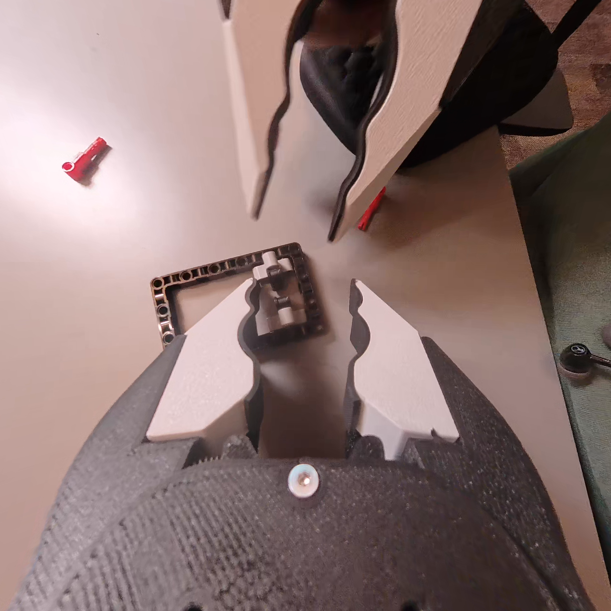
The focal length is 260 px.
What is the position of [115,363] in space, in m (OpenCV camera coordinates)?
(-0.106, 0.033, 0.143)

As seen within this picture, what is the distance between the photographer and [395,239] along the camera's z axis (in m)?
0.168

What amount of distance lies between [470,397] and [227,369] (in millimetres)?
71

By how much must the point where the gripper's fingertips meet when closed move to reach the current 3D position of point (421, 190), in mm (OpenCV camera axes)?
(80, -65, 24)

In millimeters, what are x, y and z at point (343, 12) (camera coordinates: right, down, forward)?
(17, -129, 113)

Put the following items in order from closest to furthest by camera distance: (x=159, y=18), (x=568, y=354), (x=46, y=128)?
(x=568, y=354), (x=46, y=128), (x=159, y=18)

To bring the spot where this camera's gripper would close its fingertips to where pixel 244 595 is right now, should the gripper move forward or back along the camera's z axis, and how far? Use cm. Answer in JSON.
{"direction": "back", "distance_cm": 11.5}

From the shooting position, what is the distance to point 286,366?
14.8 cm

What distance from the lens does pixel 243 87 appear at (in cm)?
9.1

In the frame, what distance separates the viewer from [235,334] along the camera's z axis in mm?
93

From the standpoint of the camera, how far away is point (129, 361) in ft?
0.471

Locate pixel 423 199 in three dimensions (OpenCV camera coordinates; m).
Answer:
(0.080, -0.073, 0.175)

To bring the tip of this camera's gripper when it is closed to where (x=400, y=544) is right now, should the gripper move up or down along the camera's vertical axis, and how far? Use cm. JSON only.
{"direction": "down", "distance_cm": 5.4}

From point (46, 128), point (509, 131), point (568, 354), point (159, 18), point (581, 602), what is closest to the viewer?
point (581, 602)

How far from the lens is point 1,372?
0.138 meters

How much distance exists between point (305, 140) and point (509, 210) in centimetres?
14.9

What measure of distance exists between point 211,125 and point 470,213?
18.7 cm

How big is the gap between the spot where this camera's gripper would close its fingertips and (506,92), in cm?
19.0

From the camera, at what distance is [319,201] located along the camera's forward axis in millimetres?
170

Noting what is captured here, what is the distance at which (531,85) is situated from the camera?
0.180 m

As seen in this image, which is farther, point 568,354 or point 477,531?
point 568,354

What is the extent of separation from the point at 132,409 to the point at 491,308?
191 millimetres

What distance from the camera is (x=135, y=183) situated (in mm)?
164

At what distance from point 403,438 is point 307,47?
23.9 cm

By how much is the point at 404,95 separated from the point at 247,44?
5.6 cm

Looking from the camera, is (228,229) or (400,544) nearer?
(400,544)

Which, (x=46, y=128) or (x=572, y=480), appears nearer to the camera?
(x=572, y=480)
